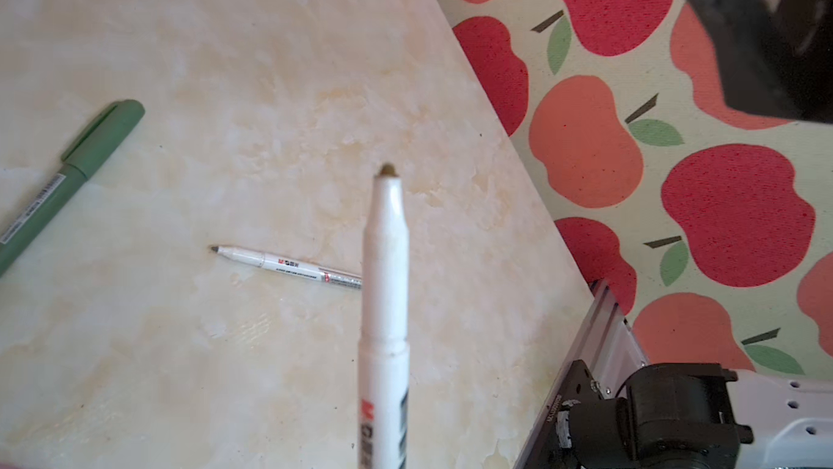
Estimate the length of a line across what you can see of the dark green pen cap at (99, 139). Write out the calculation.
Actual size ≈ 5.4 cm
Edge pixels: (75, 168), (134, 100)
Size in the image = sqrt((134 - 75)^2 + (168 - 100)^2) = 90 px
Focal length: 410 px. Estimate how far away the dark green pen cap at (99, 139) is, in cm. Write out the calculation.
Depth = focal length * actual size / size in the image = 410 * 5.4 / 90 = 24.6 cm
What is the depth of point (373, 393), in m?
0.078
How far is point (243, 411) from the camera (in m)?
0.240
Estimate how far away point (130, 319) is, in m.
0.219
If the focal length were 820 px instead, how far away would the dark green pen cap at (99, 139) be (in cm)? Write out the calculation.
Depth = focal length * actual size / size in the image = 820 * 5.4 / 90 = 49.2 cm
